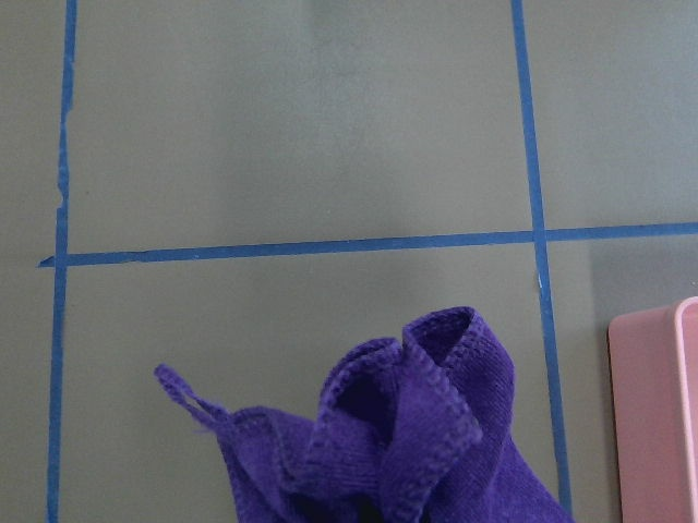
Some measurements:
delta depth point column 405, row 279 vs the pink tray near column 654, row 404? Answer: 7.7 cm.
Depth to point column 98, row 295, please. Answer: 42.1 cm.
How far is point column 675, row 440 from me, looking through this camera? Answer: 32.5 cm.
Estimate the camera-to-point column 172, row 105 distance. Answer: 44.4 cm.
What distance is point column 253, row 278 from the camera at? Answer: 42.5 cm.
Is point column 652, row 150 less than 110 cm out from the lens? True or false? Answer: True.
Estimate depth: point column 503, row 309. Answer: 42.4 cm.
